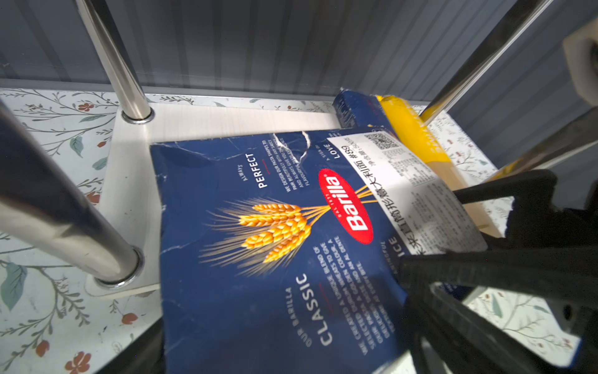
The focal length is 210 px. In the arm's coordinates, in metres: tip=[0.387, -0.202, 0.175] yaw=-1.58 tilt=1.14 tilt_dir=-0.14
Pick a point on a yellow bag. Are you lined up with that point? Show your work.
Yellow bag: pixel (417, 129)
Going straight down, the gripper lands at: (297, 308)
Gap right in the picture ≈ 0.224 m
Gap up in the picture ≈ 0.265 m
Picture right, in the arm's axes = (cos(yaw), sin(yaw)) = (cos(-1.58), sin(-1.58)) = (-0.009, -1.000)
Picture up, in the arm's axes = (-sin(yaw), cos(yaw)) = (1.000, -0.009)
Move = gap right × picture right + gap up × picture up = 0.224 × (-0.009, -1.000) + 0.265 × (1.000, -0.009) = (0.263, -0.226) m
Goal = tip + move = (0.387, -0.202) + (0.263, -0.226) = (0.650, -0.428) m
Length of the move = √(0.263² + (-0.226)²) = 0.347 m
Lined up (within 0.02 m)? 0.347 ≥ 0.02, so no
